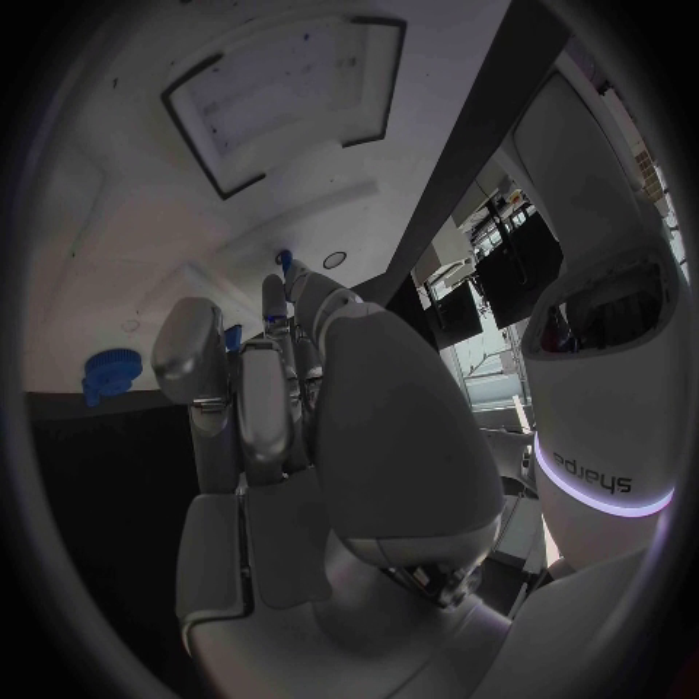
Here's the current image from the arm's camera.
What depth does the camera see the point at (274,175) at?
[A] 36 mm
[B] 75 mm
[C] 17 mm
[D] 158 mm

B

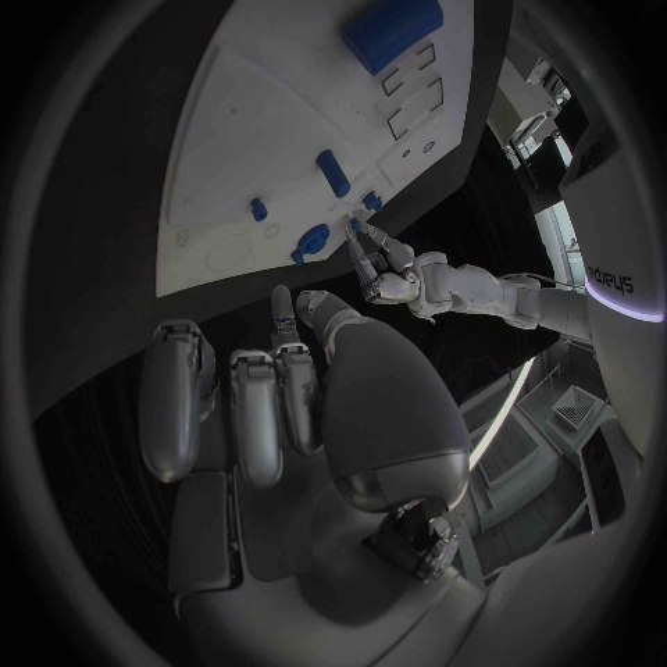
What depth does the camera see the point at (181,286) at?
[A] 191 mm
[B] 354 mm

A

